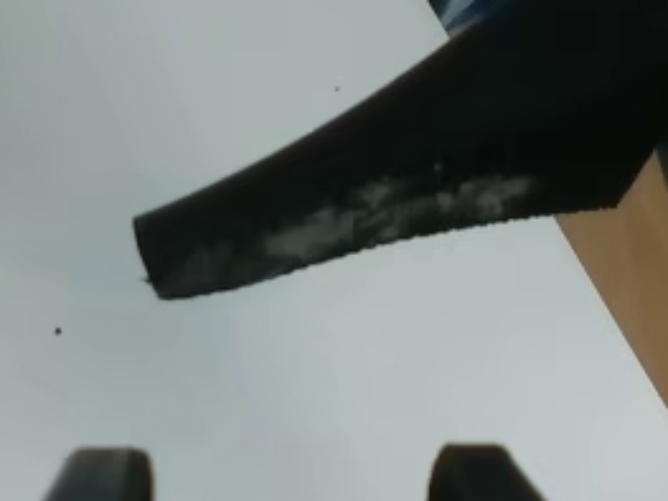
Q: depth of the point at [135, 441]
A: 39.8 cm
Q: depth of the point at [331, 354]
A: 47.5 cm
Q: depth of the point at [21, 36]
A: 41.9 cm
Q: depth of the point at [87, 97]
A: 43.0 cm
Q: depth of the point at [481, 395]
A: 53.1 cm
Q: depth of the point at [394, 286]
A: 51.5 cm
